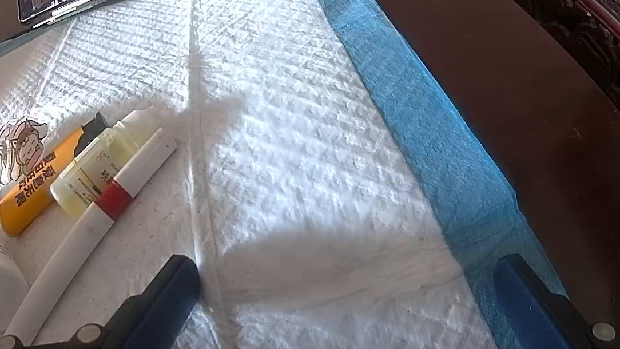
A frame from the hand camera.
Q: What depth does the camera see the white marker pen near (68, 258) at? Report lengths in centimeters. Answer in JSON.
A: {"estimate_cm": 10}
